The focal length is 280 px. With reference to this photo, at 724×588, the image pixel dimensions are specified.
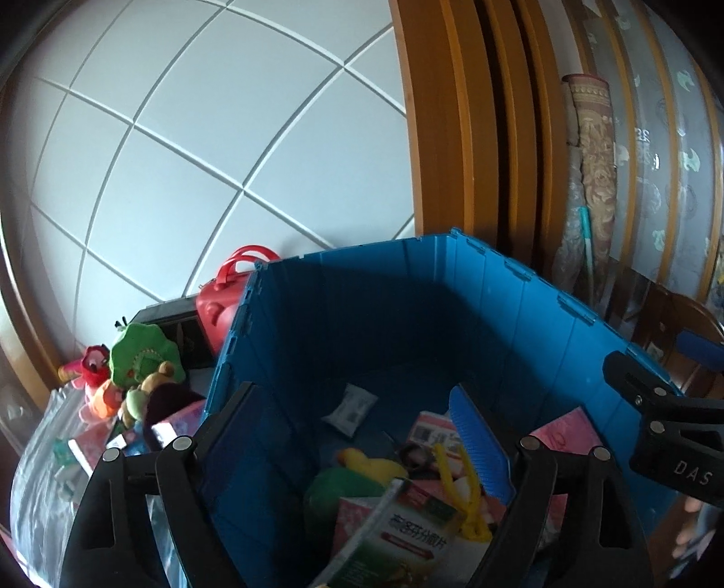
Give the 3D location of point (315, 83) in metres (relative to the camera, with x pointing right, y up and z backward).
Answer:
(-0.102, 0.565, -0.529)

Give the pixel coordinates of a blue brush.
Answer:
(479, 447)

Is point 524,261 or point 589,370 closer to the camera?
point 589,370

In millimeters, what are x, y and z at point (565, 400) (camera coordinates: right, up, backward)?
(262, -116, -262)

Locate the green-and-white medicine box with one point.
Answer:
(407, 538)

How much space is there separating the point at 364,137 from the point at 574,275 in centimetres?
81.4

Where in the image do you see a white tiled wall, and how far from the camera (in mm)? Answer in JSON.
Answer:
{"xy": [203, 149], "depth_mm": 555}

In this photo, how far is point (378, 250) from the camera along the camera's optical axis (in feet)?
1.733

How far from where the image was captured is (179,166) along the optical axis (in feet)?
1.829

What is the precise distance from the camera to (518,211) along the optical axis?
626 millimetres

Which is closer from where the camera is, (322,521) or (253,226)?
(322,521)

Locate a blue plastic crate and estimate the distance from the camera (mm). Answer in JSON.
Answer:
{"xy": [407, 308], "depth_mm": 592}

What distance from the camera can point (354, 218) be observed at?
2.373 ft

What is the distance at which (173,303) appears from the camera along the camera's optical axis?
2.274ft

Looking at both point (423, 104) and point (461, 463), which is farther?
point (423, 104)

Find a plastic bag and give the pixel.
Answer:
(40,457)

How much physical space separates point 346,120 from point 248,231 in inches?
15.31

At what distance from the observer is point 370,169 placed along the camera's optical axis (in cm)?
66.6

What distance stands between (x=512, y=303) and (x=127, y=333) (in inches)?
31.03

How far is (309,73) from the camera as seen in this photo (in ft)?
1.677

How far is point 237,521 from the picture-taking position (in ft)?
0.455

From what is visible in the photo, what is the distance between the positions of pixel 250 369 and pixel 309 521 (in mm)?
177

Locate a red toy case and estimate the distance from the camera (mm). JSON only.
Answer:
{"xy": [222, 303], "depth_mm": 579}
